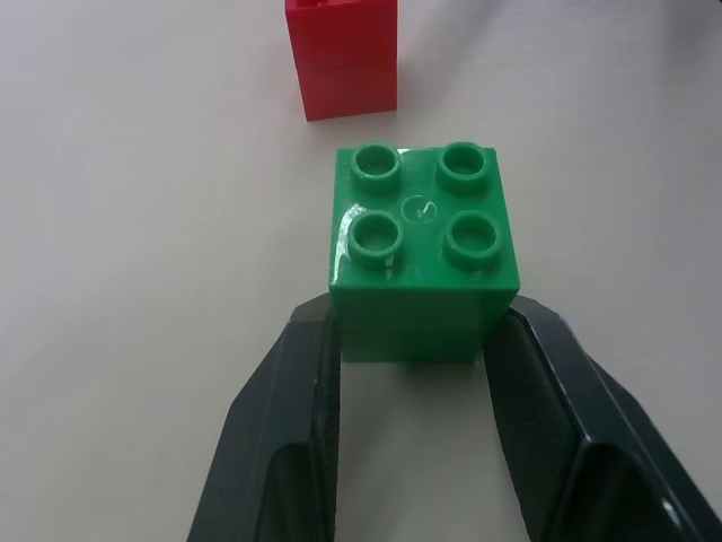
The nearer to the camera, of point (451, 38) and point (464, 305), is point (464, 305).
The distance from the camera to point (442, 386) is 9.5 centimeters.
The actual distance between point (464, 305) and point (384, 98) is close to 9.4 centimeters.
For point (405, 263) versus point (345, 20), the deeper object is point (345, 20).
